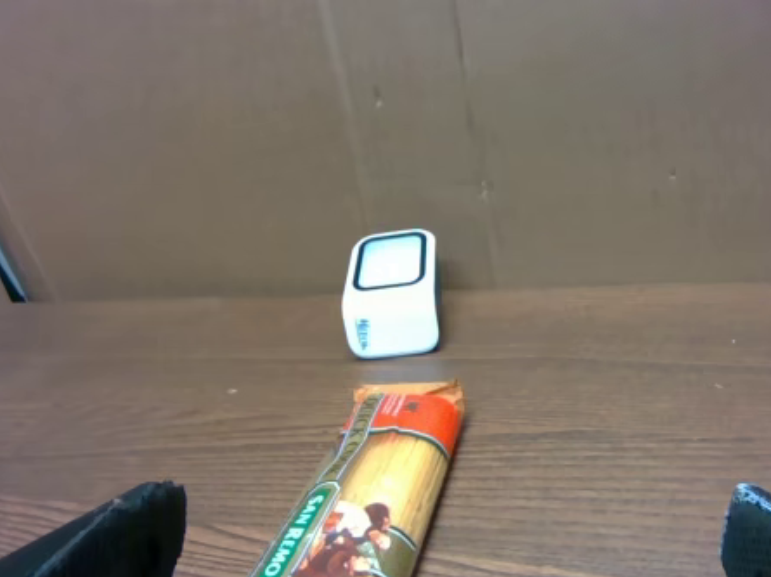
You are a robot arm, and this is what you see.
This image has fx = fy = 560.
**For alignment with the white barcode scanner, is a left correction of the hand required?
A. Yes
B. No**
A

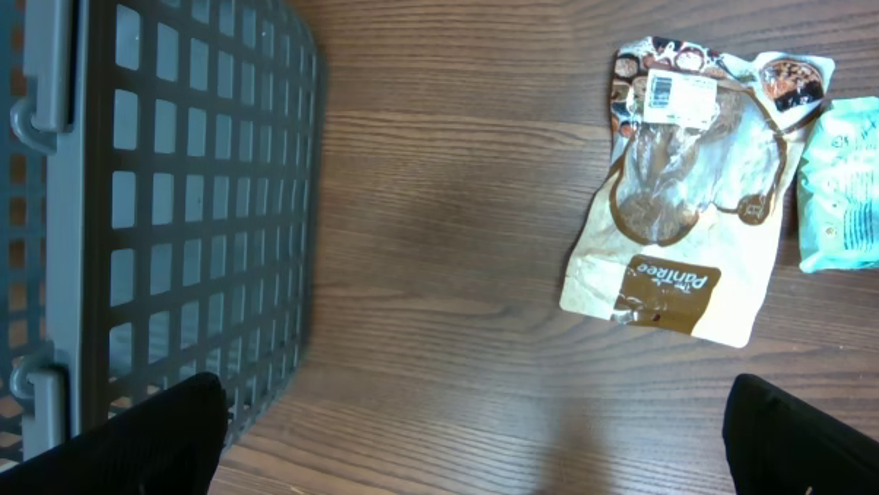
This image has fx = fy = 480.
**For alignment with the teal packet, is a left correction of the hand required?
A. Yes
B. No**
B

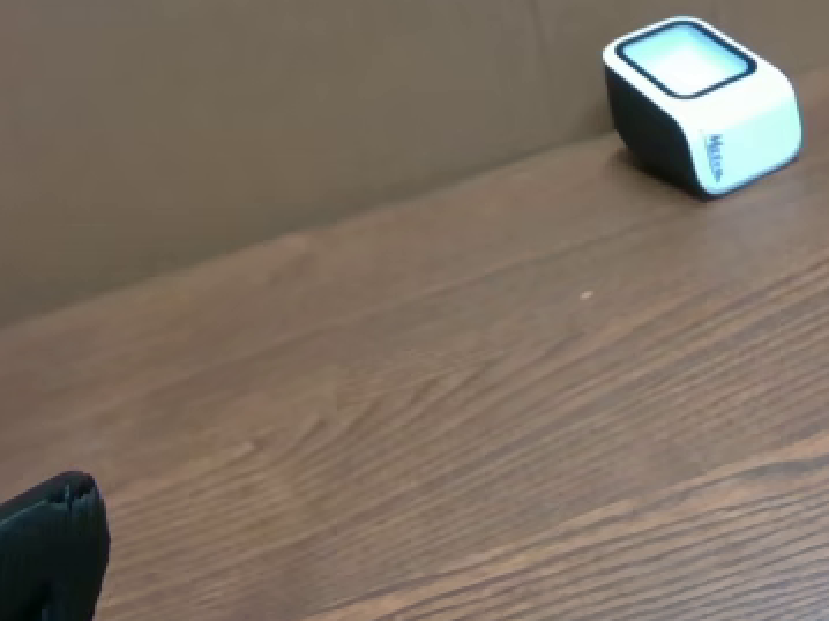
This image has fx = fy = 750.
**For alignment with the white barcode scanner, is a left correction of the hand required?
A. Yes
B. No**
B

